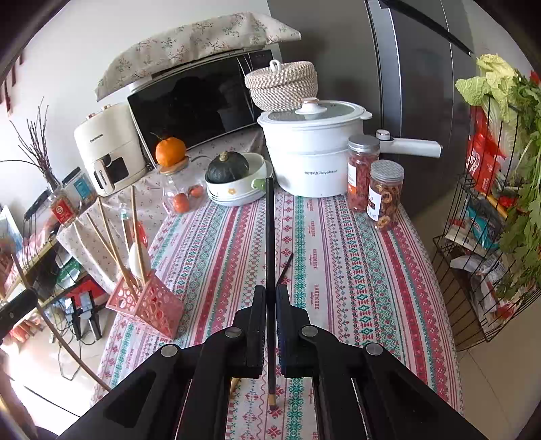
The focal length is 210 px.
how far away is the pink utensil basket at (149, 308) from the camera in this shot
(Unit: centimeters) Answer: around 24.0 centimeters
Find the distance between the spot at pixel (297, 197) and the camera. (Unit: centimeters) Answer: around 46.6 centimeters
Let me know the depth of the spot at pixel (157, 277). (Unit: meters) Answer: around 0.262 meters
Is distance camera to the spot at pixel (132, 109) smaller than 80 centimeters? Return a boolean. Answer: true
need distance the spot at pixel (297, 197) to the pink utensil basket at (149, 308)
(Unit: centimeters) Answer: around 37.1 centimeters
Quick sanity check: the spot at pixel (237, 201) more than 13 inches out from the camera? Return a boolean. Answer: true
